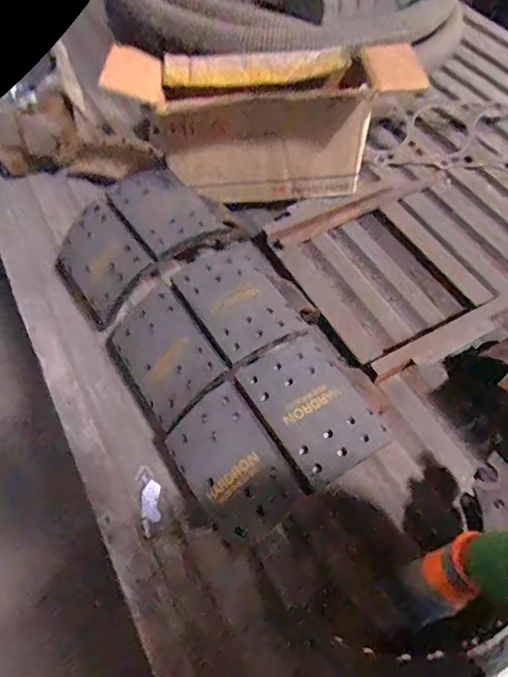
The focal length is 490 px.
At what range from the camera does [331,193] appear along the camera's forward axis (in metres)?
1.01

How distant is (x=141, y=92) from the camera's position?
2.871 feet

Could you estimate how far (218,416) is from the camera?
69.5 cm

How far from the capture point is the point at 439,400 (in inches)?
33.09

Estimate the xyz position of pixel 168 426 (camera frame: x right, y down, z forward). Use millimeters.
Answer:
(-131, 133, 740)

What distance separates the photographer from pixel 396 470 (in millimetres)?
779

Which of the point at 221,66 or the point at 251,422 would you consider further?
the point at 221,66

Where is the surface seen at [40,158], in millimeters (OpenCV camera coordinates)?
(-453, -382, 1030)

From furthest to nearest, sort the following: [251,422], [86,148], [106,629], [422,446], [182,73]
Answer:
[106,629] > [86,148] > [182,73] > [422,446] > [251,422]

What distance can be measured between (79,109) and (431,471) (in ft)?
3.38

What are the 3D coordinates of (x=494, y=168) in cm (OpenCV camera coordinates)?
(57.2, -40.3, 115.4)

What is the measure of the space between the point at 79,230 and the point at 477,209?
85.2 centimetres

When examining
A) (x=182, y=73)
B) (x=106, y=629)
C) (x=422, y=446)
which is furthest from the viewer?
(x=106, y=629)

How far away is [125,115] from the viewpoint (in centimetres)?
124.9

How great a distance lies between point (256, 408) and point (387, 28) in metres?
1.25

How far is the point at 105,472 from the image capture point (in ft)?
2.52

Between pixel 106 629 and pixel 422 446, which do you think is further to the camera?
pixel 106 629

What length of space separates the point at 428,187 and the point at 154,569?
98.0cm

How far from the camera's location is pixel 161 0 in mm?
1251

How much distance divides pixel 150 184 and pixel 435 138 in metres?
0.73

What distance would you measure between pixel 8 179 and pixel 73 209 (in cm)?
16.8

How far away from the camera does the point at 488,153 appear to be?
1176 millimetres

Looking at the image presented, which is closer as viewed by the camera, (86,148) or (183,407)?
(183,407)
